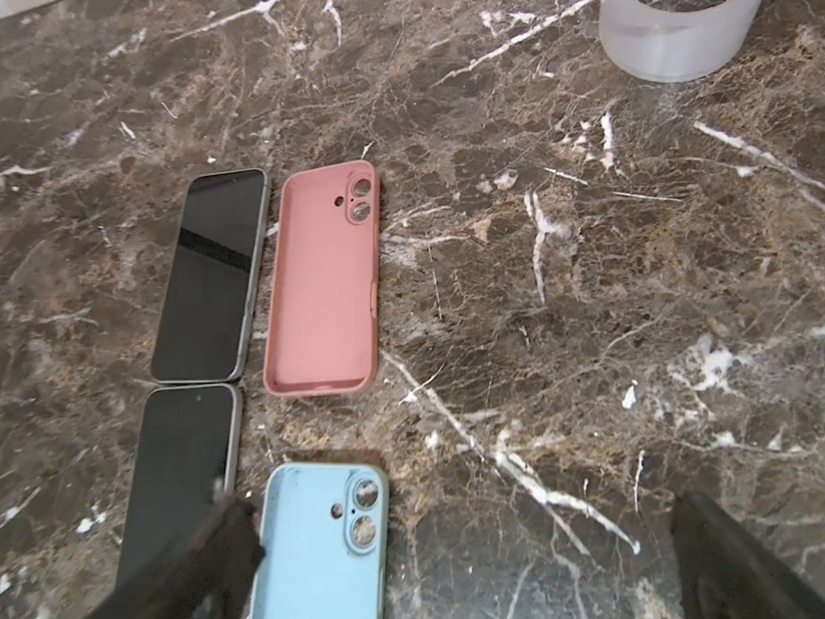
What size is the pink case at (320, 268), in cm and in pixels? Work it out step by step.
Physical size ≈ 15.0 cm
Endpoints: (320, 394), (321, 168)
Size in pixels = √((321 - 320)² + (394 - 168)²) = 226 px
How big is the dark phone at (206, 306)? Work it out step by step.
Physical size ≈ 14.6 cm
Endpoints: (193, 381), (232, 171)
Size in pixels = √((232 - 193)² + (381 - 171)²) = 214 px
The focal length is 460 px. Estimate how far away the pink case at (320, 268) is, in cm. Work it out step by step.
Depth = focal length · physical size / size in pixels = 460 · 15.0 / 226 = 30.5 cm
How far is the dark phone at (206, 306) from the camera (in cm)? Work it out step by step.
Depth = focal length · physical size / size in pixels = 460 · 14.6 / 214 = 31.4 cm
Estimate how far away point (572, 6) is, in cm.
34.1
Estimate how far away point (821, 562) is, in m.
0.21
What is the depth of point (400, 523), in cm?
25.4
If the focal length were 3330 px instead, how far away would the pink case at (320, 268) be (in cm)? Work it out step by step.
Depth = focal length · physical size / size in pixels = 3330 · 15.0 / 226 = 221.0 cm
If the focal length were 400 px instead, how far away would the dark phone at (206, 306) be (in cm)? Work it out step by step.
Depth = focal length · physical size / size in pixels = 400 · 14.6 / 214 = 27.3 cm
